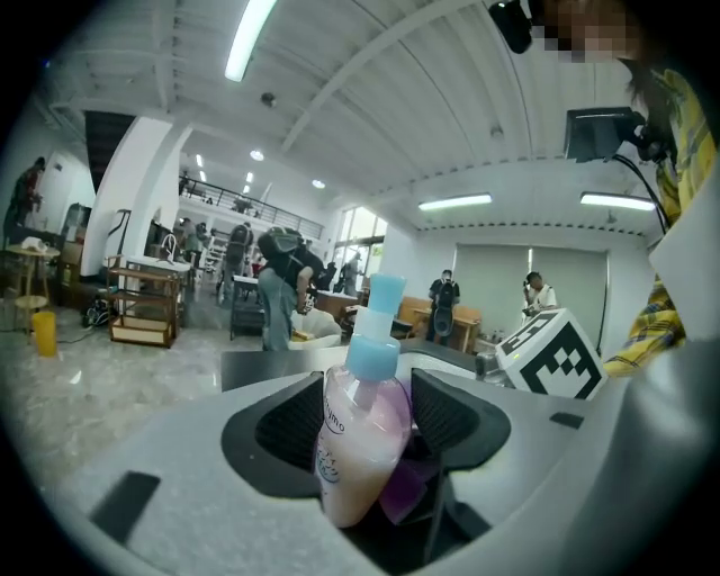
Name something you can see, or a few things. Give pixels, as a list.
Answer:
- soap dispenser (357,429)

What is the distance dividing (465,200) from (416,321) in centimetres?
282.8

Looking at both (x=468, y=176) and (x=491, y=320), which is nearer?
(x=468, y=176)

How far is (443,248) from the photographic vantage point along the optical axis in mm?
4186

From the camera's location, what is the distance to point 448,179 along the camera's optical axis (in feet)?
7.587

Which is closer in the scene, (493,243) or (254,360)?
(254,360)

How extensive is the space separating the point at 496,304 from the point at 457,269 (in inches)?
50.02

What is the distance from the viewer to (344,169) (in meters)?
2.623

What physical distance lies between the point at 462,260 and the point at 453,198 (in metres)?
2.064

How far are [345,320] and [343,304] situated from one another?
27.1cm

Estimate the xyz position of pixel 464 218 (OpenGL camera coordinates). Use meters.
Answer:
(2.211, 1.610, -3.422)

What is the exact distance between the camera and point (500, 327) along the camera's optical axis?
10.320 feet

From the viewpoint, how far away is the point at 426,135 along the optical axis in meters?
1.615

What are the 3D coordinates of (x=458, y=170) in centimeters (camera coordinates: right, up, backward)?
(136.0, 177.5, -205.6)

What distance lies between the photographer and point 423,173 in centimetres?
236.2

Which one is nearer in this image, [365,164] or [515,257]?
[365,164]

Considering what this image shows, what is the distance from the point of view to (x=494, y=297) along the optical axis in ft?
10.898

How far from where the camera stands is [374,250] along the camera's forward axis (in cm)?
547.7
